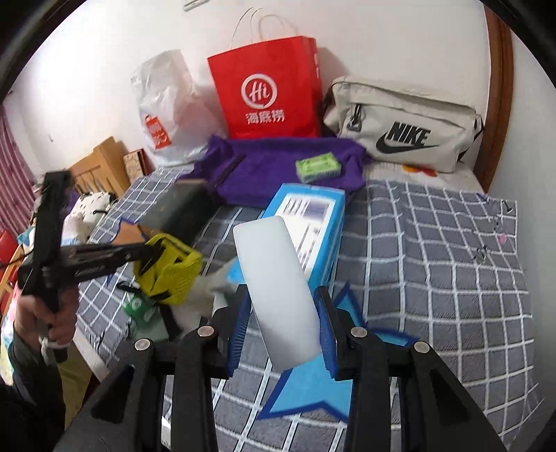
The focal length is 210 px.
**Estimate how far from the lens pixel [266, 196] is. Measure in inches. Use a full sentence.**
Pixel [266, 196] sits 12.7 inches from the camera.

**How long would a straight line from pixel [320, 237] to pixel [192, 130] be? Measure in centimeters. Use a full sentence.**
The estimated distance from pixel [192, 130] to pixel [320, 237] is 44.1 centimeters.

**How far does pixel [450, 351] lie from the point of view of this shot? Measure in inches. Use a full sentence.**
The depth of pixel [450, 351] is 6.0 inches.

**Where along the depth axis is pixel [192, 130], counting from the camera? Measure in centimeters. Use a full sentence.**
Pixel [192, 130] appears at a camera distance of 45.3 centimeters.

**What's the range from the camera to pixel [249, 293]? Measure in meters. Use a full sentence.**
The depth of pixel [249, 293] is 0.108 meters.

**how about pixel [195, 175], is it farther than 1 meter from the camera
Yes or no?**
No

